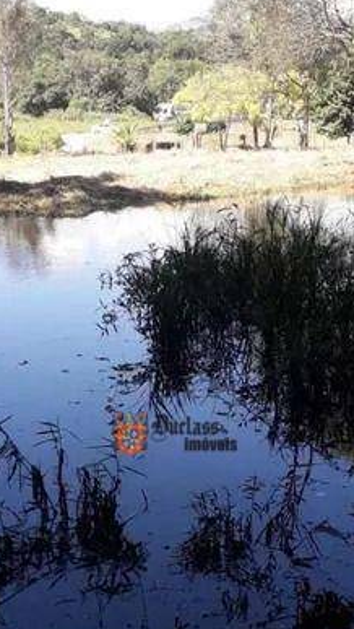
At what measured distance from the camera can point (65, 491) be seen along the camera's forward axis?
4230 mm

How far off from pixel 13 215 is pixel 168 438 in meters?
12.7

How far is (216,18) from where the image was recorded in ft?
134

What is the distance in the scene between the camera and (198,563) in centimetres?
359

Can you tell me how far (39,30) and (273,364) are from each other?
27.7m

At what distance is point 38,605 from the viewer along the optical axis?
3253 millimetres

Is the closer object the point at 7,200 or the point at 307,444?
the point at 307,444

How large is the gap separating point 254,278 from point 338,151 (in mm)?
19966

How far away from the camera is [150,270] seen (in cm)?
869

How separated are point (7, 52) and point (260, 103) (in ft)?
42.5

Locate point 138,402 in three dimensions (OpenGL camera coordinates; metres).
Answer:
(-0.26, -0.59, -5.86)

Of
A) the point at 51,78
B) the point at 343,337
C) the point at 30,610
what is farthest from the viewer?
the point at 51,78

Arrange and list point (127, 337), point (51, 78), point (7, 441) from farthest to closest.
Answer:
1. point (51, 78)
2. point (127, 337)
3. point (7, 441)

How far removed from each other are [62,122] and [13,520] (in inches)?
1773

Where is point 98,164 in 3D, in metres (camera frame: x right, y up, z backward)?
(-2.22, 4.16, -25.06)

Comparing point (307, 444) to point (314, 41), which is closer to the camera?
point (307, 444)

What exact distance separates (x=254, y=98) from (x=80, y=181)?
1832 centimetres

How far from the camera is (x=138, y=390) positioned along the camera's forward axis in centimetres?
612

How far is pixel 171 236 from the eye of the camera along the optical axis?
13058 mm

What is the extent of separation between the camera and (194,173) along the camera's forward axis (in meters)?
22.1

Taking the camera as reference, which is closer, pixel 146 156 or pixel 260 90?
pixel 146 156

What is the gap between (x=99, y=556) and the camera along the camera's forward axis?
3648 millimetres

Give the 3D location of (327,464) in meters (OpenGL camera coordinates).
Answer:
(0.81, -0.80, -4.70)
